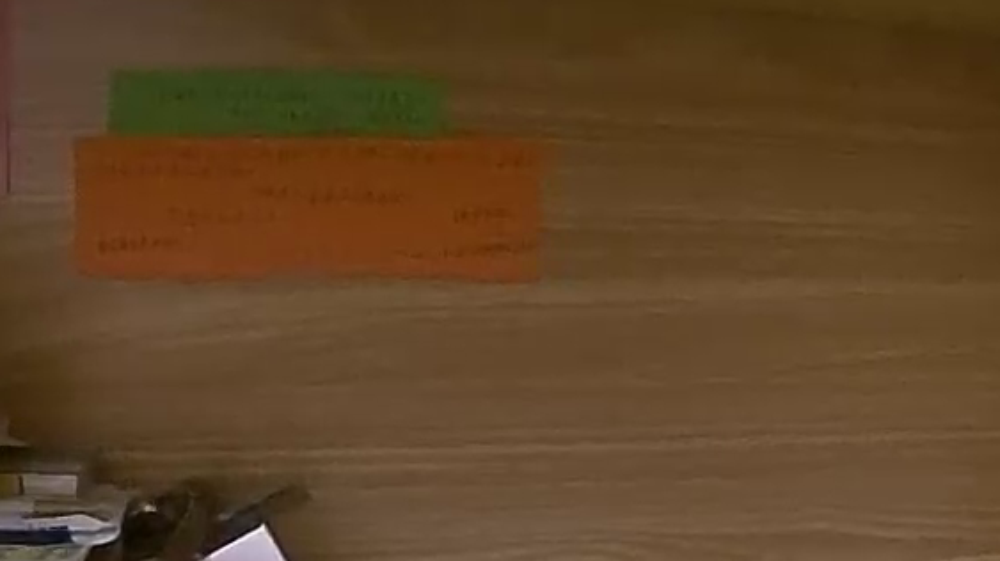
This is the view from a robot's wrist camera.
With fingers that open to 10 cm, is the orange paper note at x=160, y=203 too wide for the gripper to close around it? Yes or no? no
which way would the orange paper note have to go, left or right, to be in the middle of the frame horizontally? right
